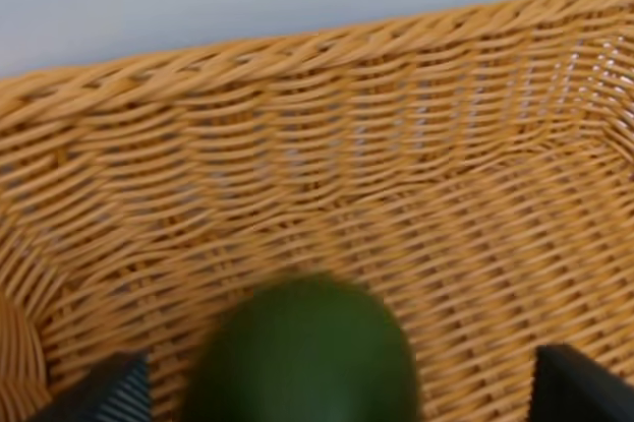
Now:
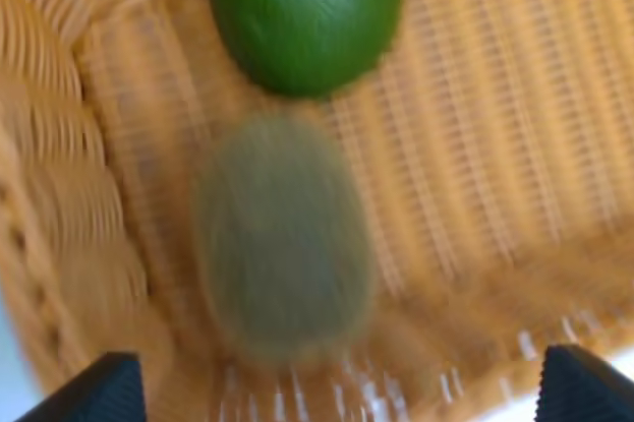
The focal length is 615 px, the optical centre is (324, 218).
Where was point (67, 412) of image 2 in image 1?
on the gripper
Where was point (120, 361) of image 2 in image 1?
on the gripper
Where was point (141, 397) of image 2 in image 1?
on the gripper
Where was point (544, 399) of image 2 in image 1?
on the gripper
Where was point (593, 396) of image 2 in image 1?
on the gripper
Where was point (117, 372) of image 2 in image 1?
on the gripper
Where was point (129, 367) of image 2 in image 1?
on the gripper
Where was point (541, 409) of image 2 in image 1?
on the gripper
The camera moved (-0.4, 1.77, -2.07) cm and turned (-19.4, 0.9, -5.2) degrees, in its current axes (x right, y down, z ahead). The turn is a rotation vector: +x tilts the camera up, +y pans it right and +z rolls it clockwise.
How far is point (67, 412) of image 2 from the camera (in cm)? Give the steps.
Match in image 1: it moves with the camera, so can't triangulate
Depth by eye ≈ 9.4 cm
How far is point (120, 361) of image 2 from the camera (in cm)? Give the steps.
Match in image 1: it moves with the camera, so can't triangulate
Depth by eye ≈ 11.2 cm
